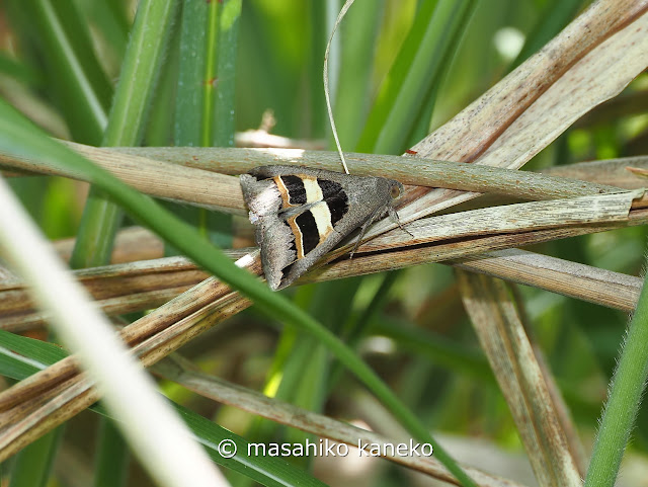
Question: Is the dried grass blade seen at (509, 220) at a shallower depth than the surface at (68, 24)? (yes/no)
Answer: Yes

Question: Find the real distance, not the image one, between the surface at (8, 356) and the dried grass blade seen at (509, 220). Give it in inches.
Answer: Approx. 2.5 inches

Question: Please compare the surface at (376, 178) and the surface at (8, 356) and say which is nearer to the camera.
Answer: The surface at (8, 356)

